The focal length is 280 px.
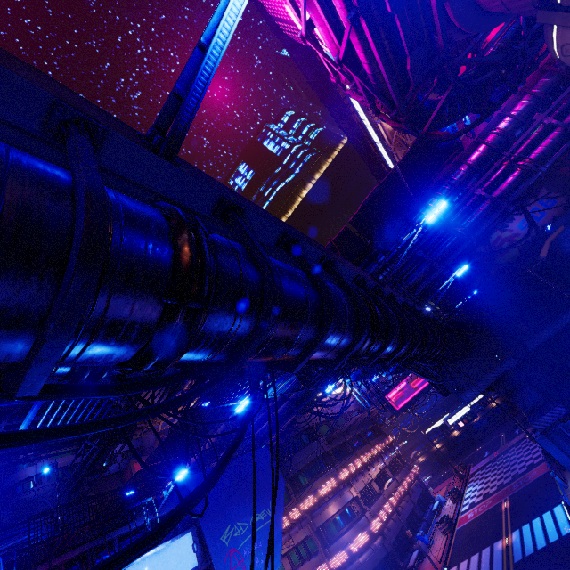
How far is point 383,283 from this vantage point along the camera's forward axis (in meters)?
9.65

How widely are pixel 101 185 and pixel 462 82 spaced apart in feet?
47.9

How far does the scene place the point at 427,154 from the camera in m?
17.9

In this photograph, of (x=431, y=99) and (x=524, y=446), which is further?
(x=524, y=446)

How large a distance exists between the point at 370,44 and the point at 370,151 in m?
51.1

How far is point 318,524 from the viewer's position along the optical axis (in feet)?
88.8

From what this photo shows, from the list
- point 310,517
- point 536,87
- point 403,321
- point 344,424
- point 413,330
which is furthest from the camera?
point 344,424

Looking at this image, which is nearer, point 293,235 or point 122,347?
point 122,347

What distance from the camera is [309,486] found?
93.8 ft

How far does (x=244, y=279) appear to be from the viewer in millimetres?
3359

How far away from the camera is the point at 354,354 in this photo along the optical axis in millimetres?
6609

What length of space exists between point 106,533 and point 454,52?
28.1 metres

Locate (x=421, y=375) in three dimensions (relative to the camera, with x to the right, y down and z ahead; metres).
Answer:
(5.98, 3.95, 12.47)

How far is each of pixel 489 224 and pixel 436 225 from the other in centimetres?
287

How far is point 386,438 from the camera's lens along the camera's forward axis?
40.4 meters

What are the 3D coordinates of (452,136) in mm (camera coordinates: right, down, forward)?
(8003, -7069, 13586)

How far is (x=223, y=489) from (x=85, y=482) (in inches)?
763

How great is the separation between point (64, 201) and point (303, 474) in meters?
34.7

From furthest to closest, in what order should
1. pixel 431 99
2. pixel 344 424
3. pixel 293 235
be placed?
pixel 344 424 → pixel 431 99 → pixel 293 235

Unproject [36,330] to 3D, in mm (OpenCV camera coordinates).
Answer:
(-1708, 316, 1963)

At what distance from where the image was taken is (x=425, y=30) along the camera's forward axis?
9547mm

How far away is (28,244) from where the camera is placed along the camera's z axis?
1.80 meters

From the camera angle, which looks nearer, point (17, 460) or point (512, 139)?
point (512, 139)
